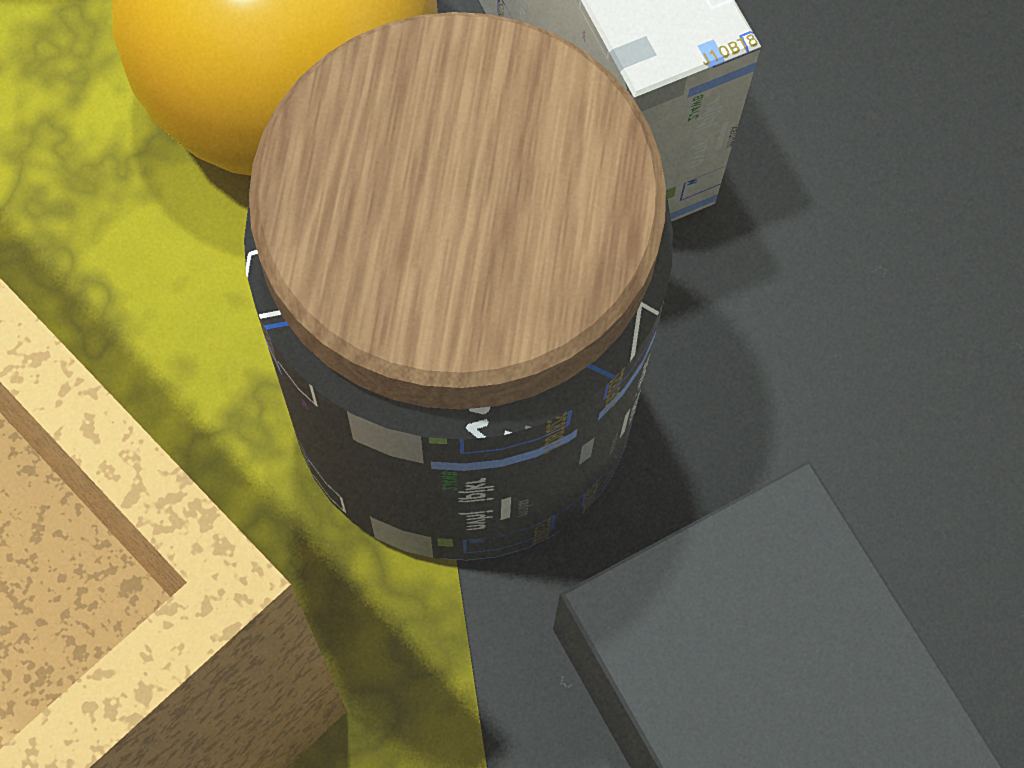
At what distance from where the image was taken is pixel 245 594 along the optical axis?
26.3 centimetres

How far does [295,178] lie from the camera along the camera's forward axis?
29.6 cm

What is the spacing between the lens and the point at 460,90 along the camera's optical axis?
0.303 m

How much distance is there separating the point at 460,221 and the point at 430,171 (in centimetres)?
1.1

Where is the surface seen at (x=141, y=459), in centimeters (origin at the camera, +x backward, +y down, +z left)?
(-27.1, 1.2, 5.9)

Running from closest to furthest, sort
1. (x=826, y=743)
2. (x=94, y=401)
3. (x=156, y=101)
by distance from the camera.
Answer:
(x=94, y=401), (x=826, y=743), (x=156, y=101)

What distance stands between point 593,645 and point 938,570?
0.093m

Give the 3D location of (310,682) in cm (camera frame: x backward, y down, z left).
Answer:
(-32.7, 5.7, 3.9)

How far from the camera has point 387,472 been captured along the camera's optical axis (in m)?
0.329

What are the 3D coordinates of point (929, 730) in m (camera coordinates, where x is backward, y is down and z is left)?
(-0.342, 0.070, -0.084)

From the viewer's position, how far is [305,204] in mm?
295

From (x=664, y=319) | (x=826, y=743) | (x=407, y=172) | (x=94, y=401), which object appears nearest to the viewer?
(x=94, y=401)

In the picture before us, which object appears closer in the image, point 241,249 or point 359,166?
point 359,166

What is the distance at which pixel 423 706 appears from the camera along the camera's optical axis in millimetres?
377

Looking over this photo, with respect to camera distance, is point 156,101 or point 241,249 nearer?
point 156,101

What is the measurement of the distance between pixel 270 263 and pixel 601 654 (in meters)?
0.110

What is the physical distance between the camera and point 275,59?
0.365m

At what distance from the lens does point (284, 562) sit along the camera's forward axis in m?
0.388

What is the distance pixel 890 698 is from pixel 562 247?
121 millimetres

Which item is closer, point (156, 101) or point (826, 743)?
point (826, 743)

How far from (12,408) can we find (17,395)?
1.75 inches

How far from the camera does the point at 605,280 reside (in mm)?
291

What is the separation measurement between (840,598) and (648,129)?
11.0 centimetres
